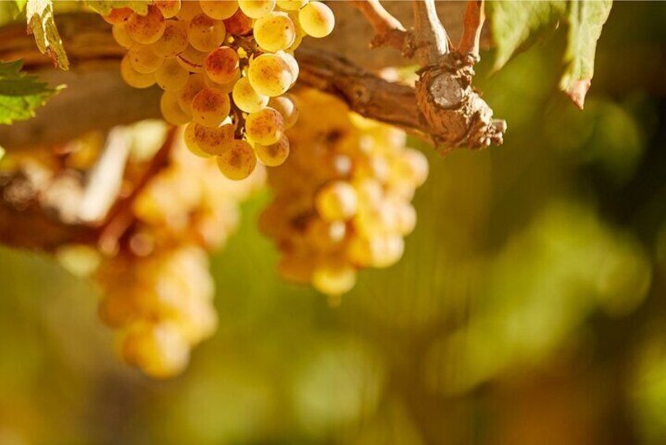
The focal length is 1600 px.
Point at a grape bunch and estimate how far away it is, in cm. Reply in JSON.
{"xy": [171, 263], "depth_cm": 62.2}
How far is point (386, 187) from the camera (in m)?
0.55
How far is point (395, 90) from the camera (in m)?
0.46
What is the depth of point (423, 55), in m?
0.42
